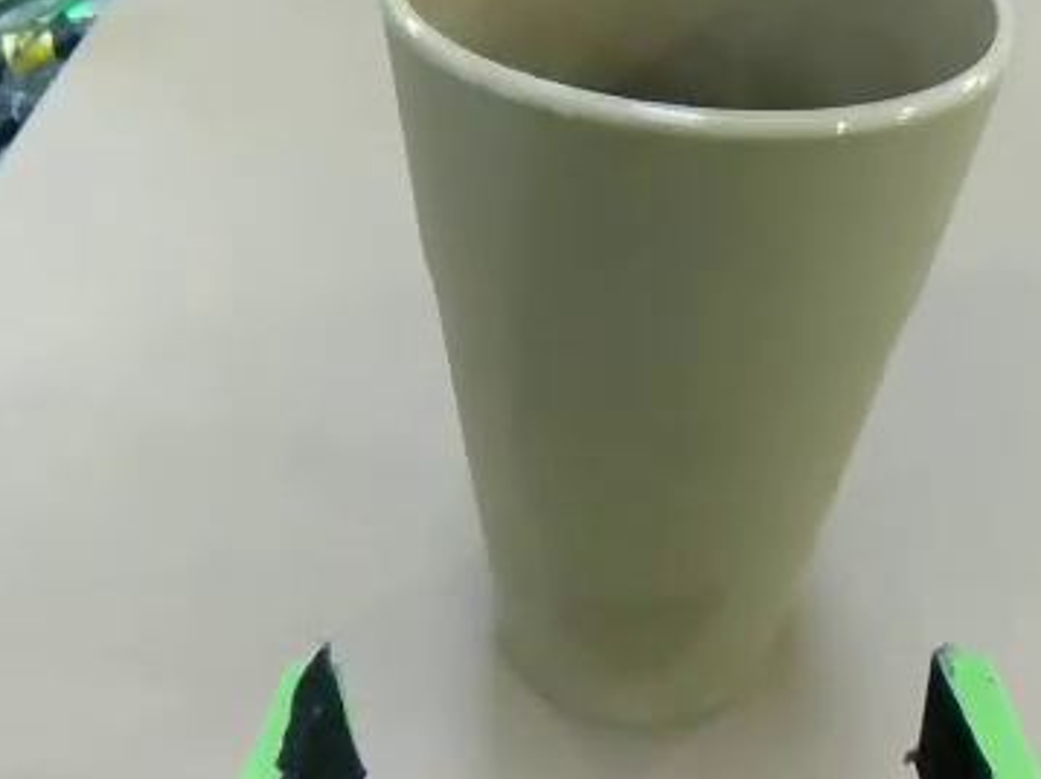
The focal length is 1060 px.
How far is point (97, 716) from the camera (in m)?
0.212
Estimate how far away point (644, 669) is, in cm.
20.3
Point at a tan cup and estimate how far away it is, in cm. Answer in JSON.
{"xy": [588, 140], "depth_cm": 11.1}
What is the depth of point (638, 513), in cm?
16.2
